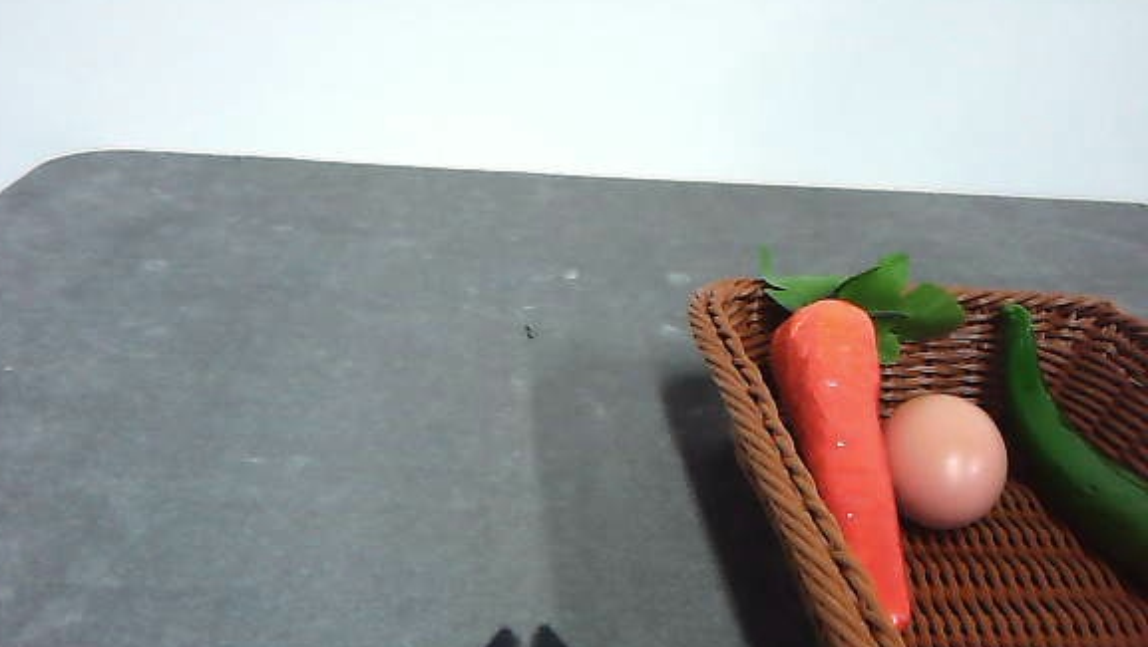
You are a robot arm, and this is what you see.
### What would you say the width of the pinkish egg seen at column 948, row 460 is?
The estimated width of the pinkish egg seen at column 948, row 460 is 41 mm.

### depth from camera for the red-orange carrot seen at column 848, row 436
Seen from the camera, the red-orange carrot seen at column 848, row 436 lies at a depth of 315 mm.

